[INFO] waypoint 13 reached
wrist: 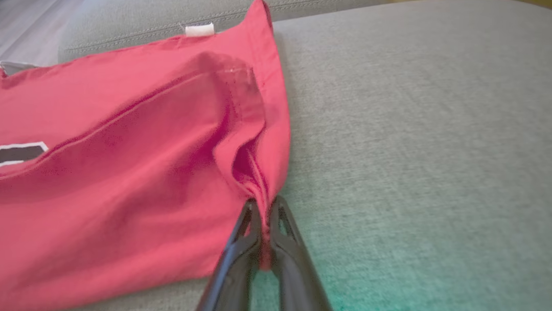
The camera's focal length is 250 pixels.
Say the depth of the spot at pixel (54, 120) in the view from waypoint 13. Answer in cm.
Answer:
16.3
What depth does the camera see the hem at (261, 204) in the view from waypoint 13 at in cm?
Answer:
9.6
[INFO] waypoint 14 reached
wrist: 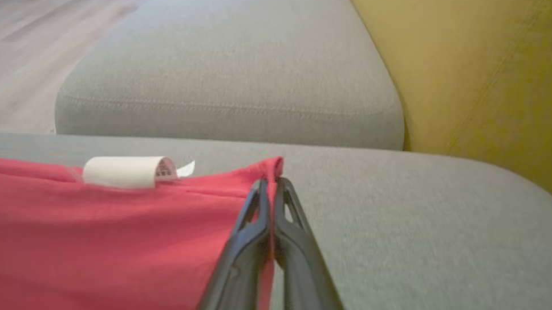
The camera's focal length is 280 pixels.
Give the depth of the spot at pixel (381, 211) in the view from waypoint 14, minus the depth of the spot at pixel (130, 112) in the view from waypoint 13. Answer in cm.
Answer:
12.0
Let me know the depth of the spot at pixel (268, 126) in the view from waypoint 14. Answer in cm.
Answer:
40.0
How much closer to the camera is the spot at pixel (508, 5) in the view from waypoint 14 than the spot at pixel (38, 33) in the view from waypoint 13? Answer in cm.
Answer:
109.6
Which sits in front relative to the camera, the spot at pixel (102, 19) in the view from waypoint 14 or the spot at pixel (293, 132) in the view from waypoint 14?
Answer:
spot at pixel (293, 132) in the view from waypoint 14
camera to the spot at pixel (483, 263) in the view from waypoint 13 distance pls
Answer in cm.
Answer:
9.0
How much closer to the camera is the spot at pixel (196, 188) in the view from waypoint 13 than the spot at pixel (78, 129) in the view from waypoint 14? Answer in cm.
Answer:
29.4
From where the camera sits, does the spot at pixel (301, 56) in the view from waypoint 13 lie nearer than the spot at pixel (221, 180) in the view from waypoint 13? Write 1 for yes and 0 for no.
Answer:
0
